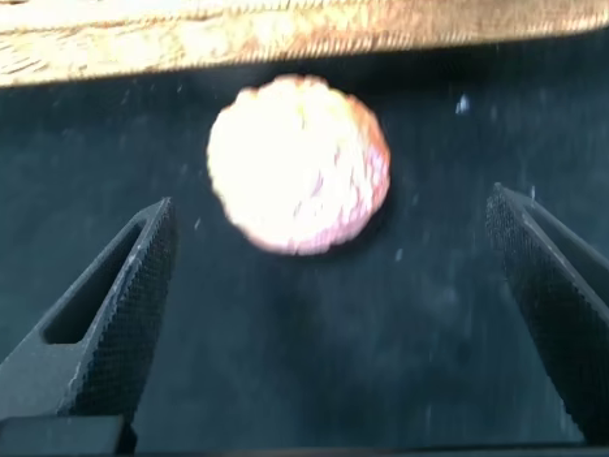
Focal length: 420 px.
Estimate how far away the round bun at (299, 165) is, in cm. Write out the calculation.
True size ≈ 7.2 cm
Opposite edges: (266, 84), (332, 245)
Size in the image = √((332 − 266)² + (245 − 84)²) = 174 px
Depth = focal length × true size ÷ size in the image = 420 × 7.2 ÷ 174 = 17.4 cm
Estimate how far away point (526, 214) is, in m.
0.102
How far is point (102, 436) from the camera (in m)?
0.062
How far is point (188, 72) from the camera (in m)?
0.206
